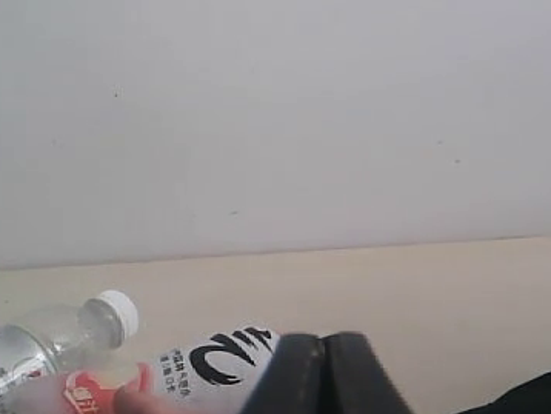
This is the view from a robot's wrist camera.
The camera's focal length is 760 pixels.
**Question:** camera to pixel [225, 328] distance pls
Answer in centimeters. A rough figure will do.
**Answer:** Measured from the camera, pixel [225, 328] is 58 centimeters away.

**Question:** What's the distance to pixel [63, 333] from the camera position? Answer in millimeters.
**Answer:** In this image, the depth of pixel [63, 333] is roughly 510 millimeters.

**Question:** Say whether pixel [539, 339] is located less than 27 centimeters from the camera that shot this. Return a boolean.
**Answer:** False

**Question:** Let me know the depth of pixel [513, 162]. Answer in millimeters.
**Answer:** From the lens, pixel [513, 162] is about 645 millimeters away.

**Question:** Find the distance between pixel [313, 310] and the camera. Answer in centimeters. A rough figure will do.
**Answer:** Pixel [313, 310] is at a depth of 58 centimeters.

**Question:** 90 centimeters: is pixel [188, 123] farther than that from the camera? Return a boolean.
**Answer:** False

